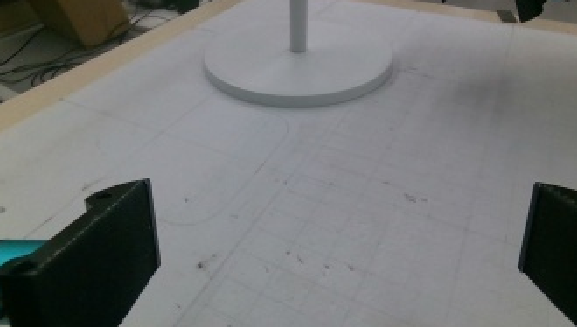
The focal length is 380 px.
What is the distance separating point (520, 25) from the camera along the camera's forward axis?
0.51 meters

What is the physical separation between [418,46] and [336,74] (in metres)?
0.15

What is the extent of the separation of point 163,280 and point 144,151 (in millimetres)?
130

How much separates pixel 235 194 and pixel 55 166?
149mm

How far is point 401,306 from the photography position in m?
0.20

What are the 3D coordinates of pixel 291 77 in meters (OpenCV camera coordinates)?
(0.003, -0.085, 0.382)

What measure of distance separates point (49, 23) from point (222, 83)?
2.20 metres

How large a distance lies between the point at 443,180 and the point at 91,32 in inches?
84.09

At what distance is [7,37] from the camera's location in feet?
7.02

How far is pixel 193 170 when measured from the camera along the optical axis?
0.964 ft

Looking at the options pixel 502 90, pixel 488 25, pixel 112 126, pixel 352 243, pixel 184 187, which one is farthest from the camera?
pixel 488 25

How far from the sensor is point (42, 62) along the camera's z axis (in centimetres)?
189.0

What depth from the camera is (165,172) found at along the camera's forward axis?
29.3cm

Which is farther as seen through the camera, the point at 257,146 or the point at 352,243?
the point at 257,146

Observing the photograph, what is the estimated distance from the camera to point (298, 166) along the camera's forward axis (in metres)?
0.29

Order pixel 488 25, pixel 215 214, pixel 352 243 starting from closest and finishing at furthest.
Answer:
pixel 352 243, pixel 215 214, pixel 488 25

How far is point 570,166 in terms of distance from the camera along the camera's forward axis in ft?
0.94

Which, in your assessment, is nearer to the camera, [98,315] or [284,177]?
[98,315]

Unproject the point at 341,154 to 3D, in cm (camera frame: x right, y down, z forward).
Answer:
(4.3, -0.7, 30.4)

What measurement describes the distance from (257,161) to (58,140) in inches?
6.91

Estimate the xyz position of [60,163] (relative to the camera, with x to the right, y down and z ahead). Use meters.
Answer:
(-0.180, 0.000, 0.304)

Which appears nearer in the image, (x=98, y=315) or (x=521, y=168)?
(x=98, y=315)

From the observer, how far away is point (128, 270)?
0.274 feet
